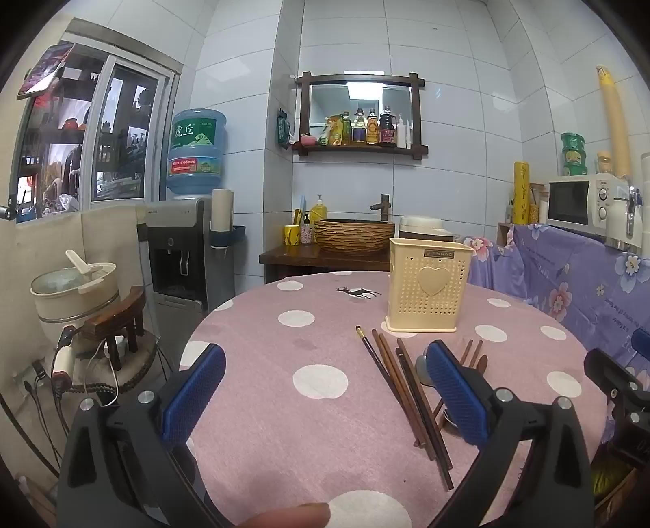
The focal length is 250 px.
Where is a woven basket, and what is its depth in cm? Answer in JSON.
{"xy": [335, 235], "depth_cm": 103.0}
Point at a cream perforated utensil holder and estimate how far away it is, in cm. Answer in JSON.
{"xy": [430, 272], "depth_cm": 37.9}
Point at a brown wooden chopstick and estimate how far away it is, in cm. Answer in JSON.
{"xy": [407, 404], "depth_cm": 23.9}
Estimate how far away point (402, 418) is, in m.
0.222
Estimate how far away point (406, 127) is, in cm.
116.4
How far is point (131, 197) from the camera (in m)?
0.838
